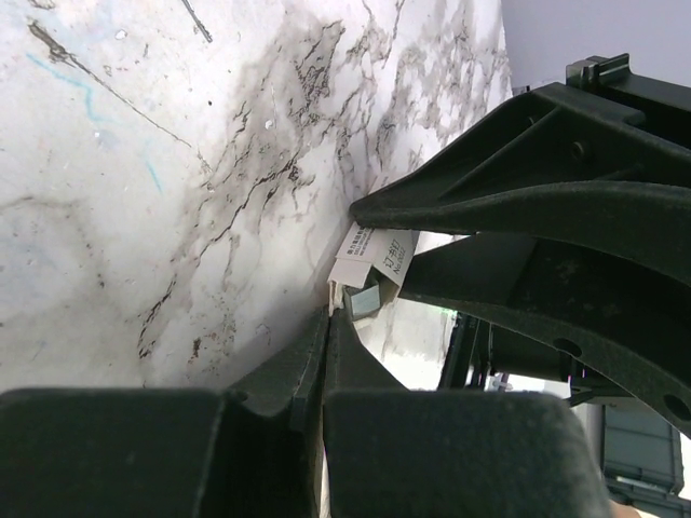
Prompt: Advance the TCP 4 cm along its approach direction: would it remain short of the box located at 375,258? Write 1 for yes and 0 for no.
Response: 0

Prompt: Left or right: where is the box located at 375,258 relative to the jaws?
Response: right

